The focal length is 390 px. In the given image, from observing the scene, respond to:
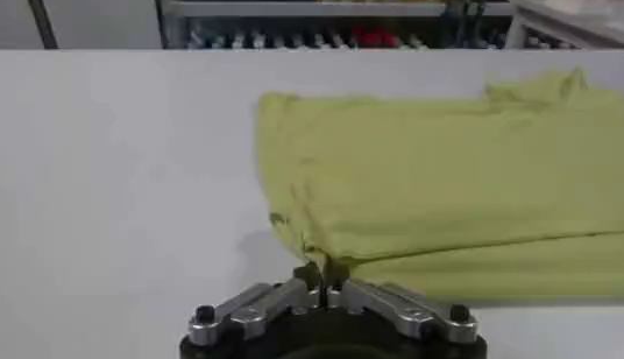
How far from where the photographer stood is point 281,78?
0.497 meters

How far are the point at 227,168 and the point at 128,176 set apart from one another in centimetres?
8.0

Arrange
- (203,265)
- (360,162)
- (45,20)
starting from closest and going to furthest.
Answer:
(203,265) → (360,162) → (45,20)

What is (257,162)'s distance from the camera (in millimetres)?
332

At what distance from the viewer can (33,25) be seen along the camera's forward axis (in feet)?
5.343

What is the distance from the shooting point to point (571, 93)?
0.446 m

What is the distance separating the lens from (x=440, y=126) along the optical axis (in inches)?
14.61

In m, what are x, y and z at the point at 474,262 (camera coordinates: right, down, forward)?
(0.098, 0.050, 0.235)

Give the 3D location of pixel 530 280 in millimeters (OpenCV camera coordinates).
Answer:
(128, 59, 230)

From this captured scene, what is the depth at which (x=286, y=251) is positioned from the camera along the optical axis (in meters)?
0.249

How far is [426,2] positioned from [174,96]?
1.107 meters

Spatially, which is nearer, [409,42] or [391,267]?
[391,267]

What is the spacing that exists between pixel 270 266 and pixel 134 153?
18.2cm

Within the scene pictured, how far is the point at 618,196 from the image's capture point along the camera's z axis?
302mm

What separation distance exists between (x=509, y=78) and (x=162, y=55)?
0.489 m

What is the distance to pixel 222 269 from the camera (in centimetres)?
23.3

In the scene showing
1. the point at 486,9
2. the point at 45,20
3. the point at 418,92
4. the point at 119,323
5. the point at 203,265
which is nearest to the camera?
the point at 119,323

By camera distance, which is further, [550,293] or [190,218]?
[190,218]

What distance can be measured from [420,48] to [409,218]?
1.253m

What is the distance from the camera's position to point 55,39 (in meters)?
1.673

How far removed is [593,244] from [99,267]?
315mm

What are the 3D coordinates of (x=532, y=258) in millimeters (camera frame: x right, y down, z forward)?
(137, 49, 243)

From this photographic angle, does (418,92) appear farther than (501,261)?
Yes
